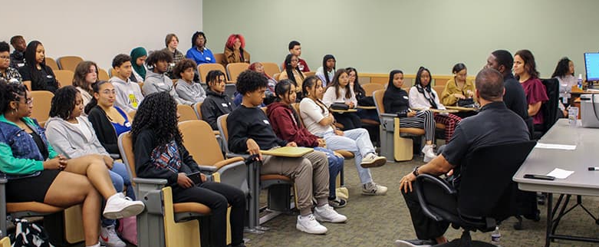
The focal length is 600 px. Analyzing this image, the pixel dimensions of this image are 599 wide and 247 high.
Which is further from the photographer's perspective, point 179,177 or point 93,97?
point 93,97

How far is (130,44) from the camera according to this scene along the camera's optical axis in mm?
9219

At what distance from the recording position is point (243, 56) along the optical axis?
9.76 metres

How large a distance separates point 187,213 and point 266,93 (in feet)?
12.7

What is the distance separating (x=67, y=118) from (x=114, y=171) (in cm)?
47

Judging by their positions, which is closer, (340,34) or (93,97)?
(93,97)

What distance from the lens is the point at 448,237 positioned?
407 cm

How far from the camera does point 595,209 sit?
4809 mm

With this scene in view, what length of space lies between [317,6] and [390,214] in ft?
20.0

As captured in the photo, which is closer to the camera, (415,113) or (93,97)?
(93,97)

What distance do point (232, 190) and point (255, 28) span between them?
743cm

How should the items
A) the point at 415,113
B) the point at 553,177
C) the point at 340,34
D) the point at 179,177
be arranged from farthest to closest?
the point at 340,34
the point at 415,113
the point at 179,177
the point at 553,177

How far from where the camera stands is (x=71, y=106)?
3.88 meters

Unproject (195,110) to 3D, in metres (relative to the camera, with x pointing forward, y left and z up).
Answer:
(5.19, 0.91, 0.11)

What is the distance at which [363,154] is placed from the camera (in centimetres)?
516

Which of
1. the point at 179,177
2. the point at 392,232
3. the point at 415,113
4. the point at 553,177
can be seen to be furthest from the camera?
the point at 415,113

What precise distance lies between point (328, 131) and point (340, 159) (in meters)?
0.61

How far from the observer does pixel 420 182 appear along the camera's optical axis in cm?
326

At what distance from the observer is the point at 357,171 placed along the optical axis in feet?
18.4

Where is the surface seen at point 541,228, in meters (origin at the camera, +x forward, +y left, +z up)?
(4.27, -1.72, -0.74)

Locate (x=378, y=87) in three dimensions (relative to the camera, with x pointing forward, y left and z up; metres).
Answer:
(7.97, -1.05, 0.48)

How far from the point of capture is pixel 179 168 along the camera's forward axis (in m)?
3.45

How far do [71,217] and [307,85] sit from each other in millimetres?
2446
